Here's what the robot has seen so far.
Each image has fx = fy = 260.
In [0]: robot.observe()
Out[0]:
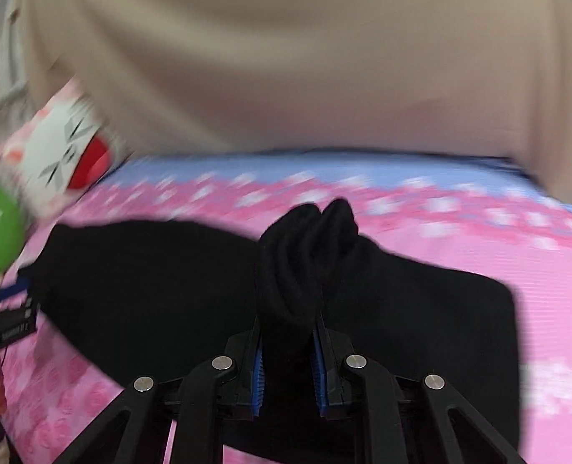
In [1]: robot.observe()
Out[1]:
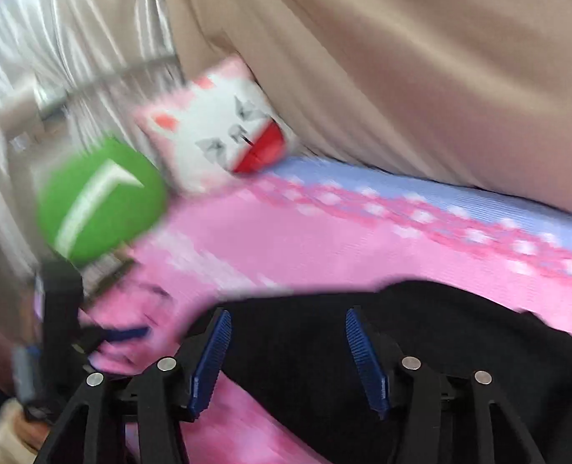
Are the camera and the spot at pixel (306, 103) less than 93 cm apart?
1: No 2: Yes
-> 2
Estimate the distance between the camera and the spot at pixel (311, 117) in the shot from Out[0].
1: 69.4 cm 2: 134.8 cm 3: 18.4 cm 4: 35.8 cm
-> 4
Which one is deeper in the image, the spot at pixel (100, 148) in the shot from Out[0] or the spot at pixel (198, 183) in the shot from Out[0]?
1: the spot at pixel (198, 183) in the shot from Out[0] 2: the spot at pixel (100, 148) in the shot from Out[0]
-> 2
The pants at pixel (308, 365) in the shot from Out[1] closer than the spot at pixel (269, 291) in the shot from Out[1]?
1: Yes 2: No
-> 1
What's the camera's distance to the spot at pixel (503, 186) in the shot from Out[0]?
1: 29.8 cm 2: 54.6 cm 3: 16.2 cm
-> 1
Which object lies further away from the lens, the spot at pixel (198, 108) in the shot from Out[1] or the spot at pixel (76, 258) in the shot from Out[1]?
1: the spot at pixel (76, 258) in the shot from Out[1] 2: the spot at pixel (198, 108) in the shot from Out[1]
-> 2
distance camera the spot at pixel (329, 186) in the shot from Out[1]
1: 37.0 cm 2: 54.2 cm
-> 2
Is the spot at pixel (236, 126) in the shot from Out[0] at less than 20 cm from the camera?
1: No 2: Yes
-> 1
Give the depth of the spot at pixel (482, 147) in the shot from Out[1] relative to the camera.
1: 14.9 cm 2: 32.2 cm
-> 2
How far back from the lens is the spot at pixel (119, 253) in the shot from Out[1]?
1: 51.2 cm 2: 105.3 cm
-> 1
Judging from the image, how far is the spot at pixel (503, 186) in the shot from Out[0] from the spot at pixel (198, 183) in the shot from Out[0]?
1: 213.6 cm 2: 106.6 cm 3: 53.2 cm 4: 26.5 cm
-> 3
